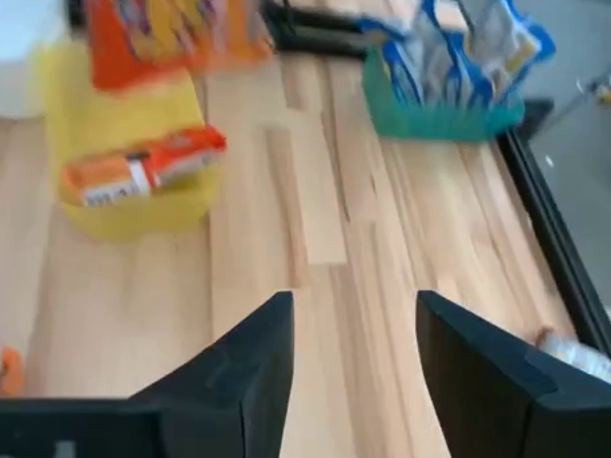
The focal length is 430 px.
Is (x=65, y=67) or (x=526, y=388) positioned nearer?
(x=526, y=388)

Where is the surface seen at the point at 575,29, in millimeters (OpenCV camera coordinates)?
(1630, -1199, 2537)

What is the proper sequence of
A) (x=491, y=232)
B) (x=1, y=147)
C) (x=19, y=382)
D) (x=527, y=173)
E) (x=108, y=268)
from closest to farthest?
(x=19, y=382) → (x=108, y=268) → (x=1, y=147) → (x=491, y=232) → (x=527, y=173)

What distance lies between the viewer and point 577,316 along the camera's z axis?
1.508 feet

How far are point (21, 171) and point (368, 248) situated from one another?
1.107 ft

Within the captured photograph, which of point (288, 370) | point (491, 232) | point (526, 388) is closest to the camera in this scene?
point (526, 388)

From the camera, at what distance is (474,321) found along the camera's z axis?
8.5cm

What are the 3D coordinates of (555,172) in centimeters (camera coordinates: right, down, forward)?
(109.4, -24.7, 184.3)

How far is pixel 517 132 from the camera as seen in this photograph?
0.58 meters

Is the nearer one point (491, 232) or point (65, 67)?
point (65, 67)

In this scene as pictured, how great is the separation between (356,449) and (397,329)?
0.375 feet

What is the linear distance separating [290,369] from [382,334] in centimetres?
32.5

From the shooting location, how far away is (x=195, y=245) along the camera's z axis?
0.41 m

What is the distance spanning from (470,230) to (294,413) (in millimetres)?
287

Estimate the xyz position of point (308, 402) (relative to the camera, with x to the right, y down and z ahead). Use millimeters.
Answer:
(3, 146, 360)

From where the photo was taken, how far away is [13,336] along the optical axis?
13.23 inches

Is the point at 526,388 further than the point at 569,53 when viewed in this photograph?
No

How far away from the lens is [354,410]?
366 millimetres

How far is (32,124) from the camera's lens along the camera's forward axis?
16.97 inches

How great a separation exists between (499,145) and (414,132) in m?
0.14

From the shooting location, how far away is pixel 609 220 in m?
1.77

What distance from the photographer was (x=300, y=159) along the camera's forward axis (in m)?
0.49

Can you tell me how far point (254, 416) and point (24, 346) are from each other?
1.128ft
